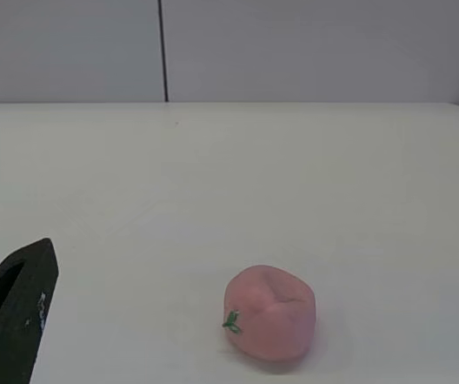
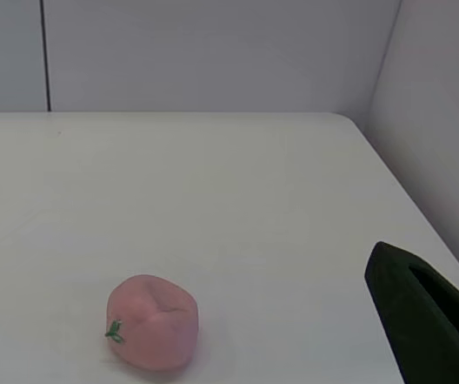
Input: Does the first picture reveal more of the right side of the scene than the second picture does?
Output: No
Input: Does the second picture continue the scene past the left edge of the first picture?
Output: No
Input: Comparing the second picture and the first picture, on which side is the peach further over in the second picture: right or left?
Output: Left
